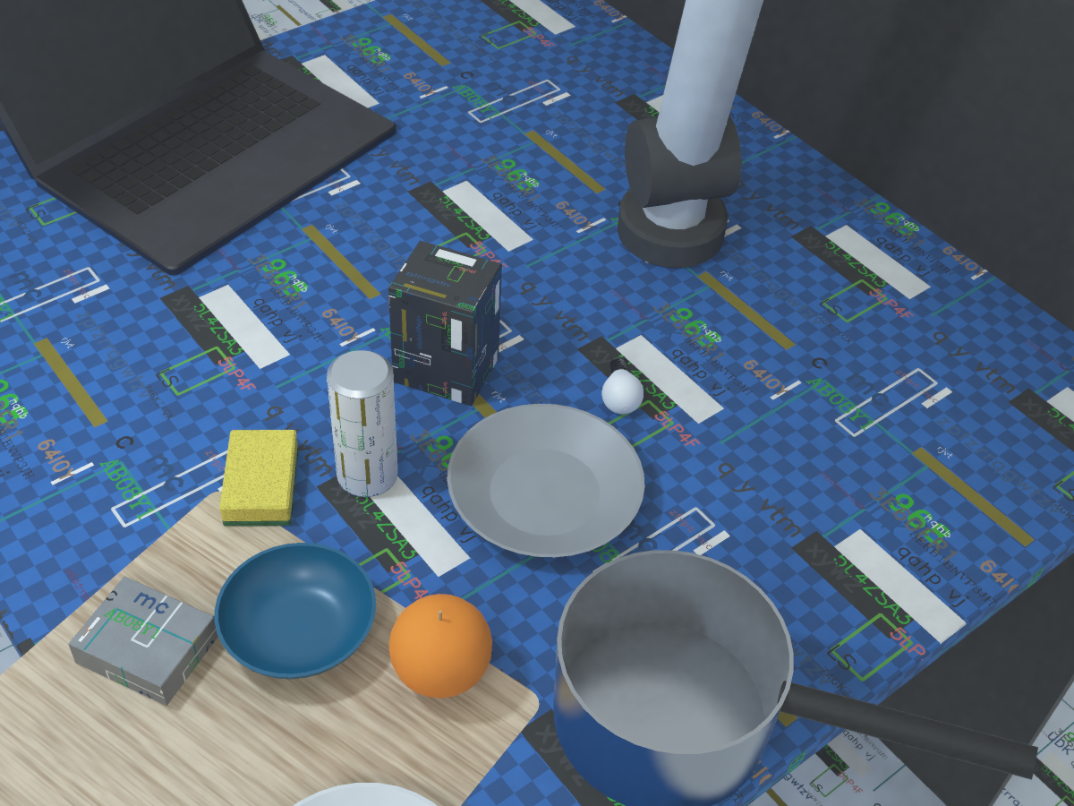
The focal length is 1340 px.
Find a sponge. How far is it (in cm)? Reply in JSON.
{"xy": [259, 478], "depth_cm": 113.7}
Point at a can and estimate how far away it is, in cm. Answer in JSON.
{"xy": [363, 422], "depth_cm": 108.6}
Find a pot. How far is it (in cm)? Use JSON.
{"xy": [703, 686], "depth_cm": 104.6}
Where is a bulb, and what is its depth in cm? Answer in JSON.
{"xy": [622, 389], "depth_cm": 121.4}
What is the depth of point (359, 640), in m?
1.027
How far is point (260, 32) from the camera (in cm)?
312.5
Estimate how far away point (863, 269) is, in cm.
139.4
